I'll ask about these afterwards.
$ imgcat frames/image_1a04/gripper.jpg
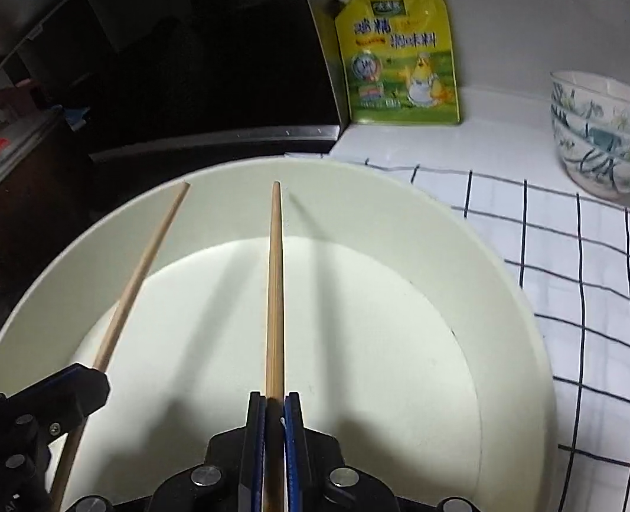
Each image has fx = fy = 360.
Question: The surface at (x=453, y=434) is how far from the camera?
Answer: 140 millimetres

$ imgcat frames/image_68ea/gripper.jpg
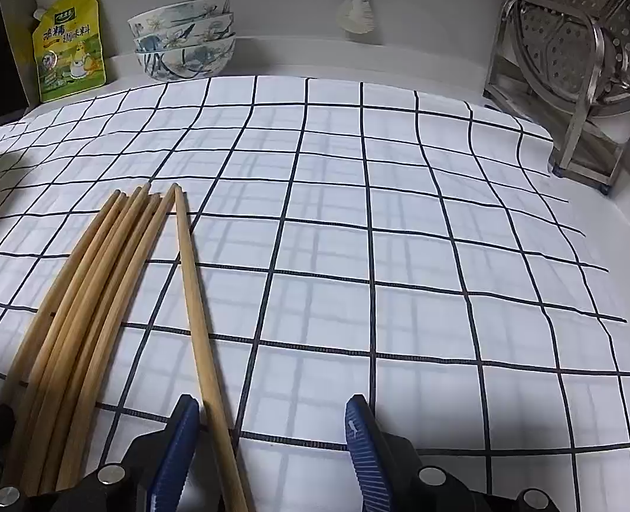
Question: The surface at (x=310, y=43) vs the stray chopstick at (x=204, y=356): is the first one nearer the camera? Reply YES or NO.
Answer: NO

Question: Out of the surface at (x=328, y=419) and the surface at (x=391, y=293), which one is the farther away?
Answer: The surface at (x=391, y=293)

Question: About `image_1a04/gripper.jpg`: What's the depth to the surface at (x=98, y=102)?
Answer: 484 millimetres

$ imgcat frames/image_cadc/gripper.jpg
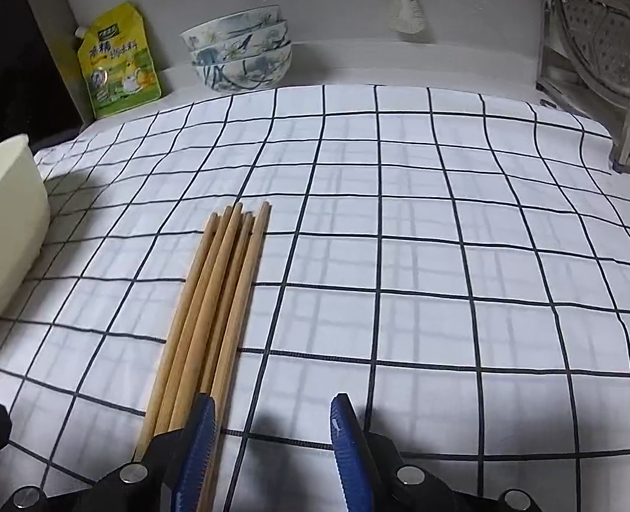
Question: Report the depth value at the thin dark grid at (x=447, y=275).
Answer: 179 millimetres

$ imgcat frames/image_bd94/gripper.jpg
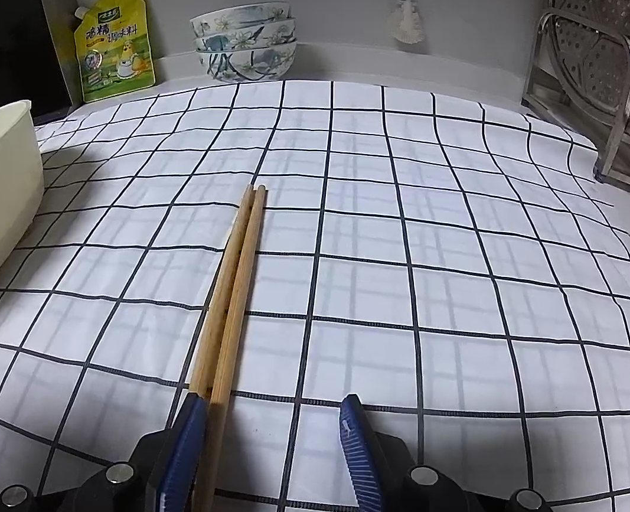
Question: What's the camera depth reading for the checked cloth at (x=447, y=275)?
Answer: 178 millimetres

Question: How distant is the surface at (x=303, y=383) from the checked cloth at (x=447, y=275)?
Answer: 95 millimetres

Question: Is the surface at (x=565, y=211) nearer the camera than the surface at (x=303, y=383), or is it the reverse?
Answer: The surface at (x=303, y=383)

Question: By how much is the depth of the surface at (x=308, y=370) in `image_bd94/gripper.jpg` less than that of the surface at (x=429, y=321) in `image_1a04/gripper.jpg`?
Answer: 46 millimetres

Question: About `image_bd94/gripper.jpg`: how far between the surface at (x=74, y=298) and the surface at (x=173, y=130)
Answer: 203 millimetres

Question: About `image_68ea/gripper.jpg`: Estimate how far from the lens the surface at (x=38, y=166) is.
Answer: 254 millimetres

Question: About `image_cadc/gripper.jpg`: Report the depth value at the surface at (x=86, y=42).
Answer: 417 millimetres

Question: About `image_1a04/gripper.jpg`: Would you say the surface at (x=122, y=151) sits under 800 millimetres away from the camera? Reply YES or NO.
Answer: YES

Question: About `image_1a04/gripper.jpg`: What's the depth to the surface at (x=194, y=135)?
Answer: 479 millimetres

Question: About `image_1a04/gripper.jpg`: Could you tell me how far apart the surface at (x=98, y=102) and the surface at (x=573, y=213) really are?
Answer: 641 millimetres

